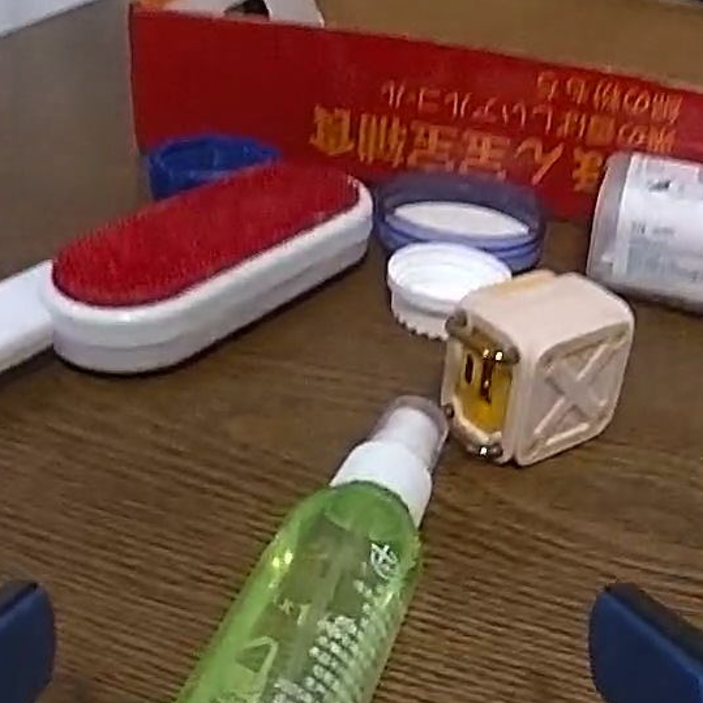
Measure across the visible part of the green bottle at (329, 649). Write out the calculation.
True size ≈ 3.2 cm
Opposite edges: (237, 594), (379, 679)
Size in pixels = √((379 − 237)² + (679 − 594)²) = 165 px
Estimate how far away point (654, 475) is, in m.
0.260
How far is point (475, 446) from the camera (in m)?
0.260
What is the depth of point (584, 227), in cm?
39.4
